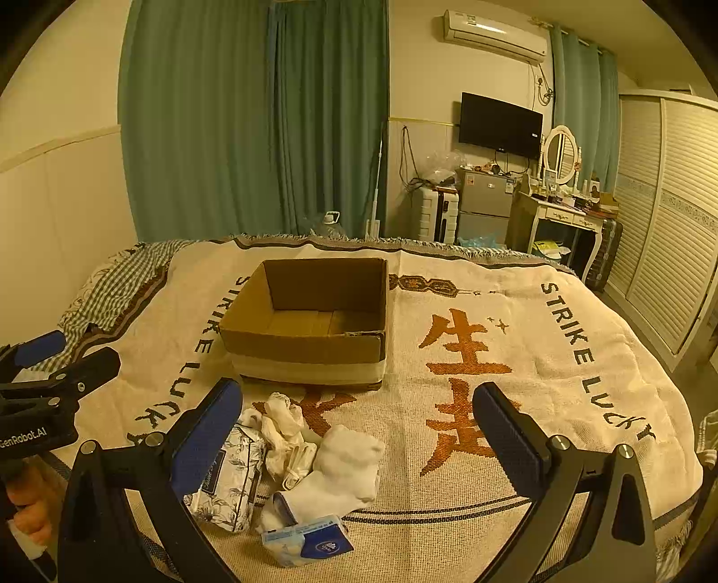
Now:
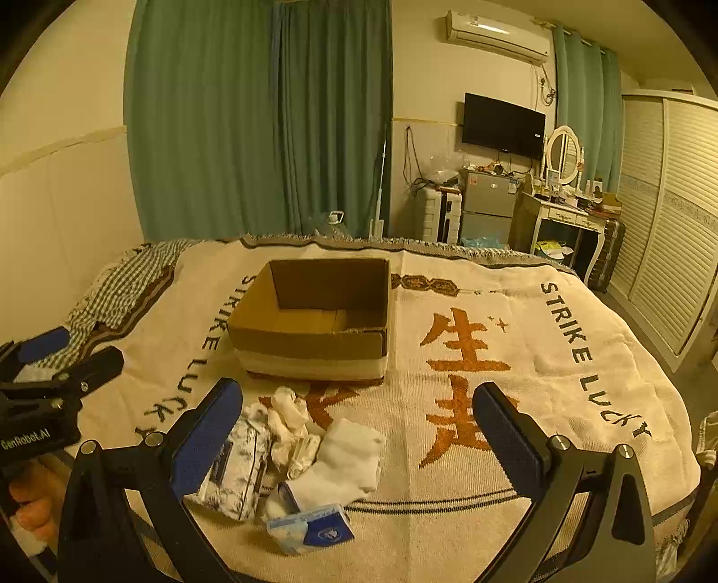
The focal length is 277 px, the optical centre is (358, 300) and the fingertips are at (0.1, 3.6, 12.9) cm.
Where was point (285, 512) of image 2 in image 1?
[281, 524]
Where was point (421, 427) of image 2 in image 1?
[421, 433]
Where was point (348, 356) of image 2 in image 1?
[345, 360]
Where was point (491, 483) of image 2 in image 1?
[494, 491]
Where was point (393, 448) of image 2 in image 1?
[393, 456]
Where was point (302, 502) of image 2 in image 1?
[298, 513]
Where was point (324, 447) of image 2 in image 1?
[321, 456]
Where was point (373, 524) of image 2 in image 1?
[372, 535]
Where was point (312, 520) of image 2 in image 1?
[309, 533]
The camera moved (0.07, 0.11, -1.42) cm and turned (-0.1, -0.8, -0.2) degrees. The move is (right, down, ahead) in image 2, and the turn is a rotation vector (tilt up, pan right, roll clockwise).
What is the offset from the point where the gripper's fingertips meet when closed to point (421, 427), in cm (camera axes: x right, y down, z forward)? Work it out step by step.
Match in image 1: (421, 433)
Lens distortion: too large to triangulate
Depth by eye ≈ 31.3 cm
Right of the camera ≈ 7.8 cm
Down from the camera ≈ 15.8 cm
From the fingertips = (right, down, depth) - fingertips = (7.8, 15.8, 31.3) - (0.1, 3.6, 12.9) = (7.7, 12.2, 18.4) cm
If I closed now, would that point be between the fingertips? no
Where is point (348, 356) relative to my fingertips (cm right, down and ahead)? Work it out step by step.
Match in image 1: (345, 360)
Lens distortion: small
Corrected for the turn = (345, 360) rotated by (0.1, 0.8, 0.2) degrees = (349, 359)
Shift in y = 359 - 356 = 3 px, too small to triangulate
Depth by eye ≈ 34.2 cm
Right of the camera = (x - centre x) · depth / focal length = (348 - 358) · 34.2 / 277 = -1.2 cm
Down from the camera = (y - centre y) · depth / focal length = (356 - 300) · 34.2 / 277 = 6.9 cm
From the fingertips = (right, down, depth) - fingertips = (-1.2, 6.9, 34.2) - (0.1, 3.6, 12.9) = (-1.3, 3.3, 21.3) cm
If I closed now, would that point be between the fingertips? no
